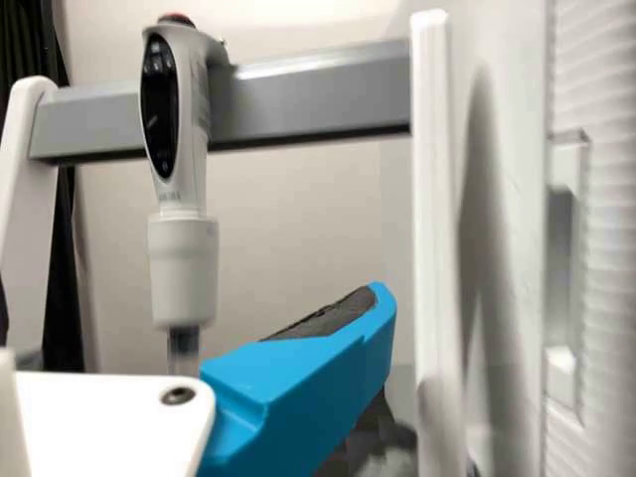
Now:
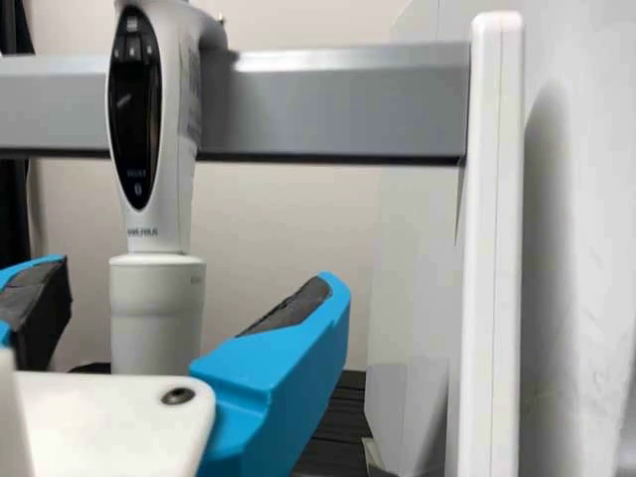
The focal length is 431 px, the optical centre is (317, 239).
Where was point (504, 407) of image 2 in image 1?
[449, 304]
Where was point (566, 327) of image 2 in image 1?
[504, 249]
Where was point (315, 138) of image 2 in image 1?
[298, 122]
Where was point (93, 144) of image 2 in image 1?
[132, 143]
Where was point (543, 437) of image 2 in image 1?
[499, 346]
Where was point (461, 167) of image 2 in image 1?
[411, 133]
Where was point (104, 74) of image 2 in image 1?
[138, 92]
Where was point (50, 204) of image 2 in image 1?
[92, 235]
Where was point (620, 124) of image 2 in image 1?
[519, 82]
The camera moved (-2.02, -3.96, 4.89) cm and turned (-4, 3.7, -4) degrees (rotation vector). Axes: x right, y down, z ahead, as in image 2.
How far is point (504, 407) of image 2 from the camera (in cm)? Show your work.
Same point in image 1: (449, 304)
Lens distortion: small
Without the rotation = (449, 304) rotated by (4, -3.7, 4) degrees = (414, 281)
Parallax in y = 281 − 407 = -126 px
Pixels from centre = 281 − 239 = 42 px
Depth = (focal length × move down − pixels from centre × move ahead) / parallax = (431 × (-3.96) − 42 × 4.89) / (-126) = (-1706.76 − 205.38) / (-126) = -1912.14 / (-126) = 15.2 cm
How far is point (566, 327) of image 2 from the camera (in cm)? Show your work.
Same point in image 1: (504, 249)
Lens distortion: small
Without the rotation = (504, 249) rotated by (4, -3.7, 4) degrees = (472, 231)
Parallax in y = 231 − 327 = -96 px
Pixels from centre = 231 − 239 = -8 px
Depth = (focal length × move down − pixels from centre × move ahead) / parallax = (431 × (-3.96) − (-8) × 4.89) / (-96) = (-1706.76 − (-39.12)) / (-96) = -1667.64 / (-96) = 17.4 cm
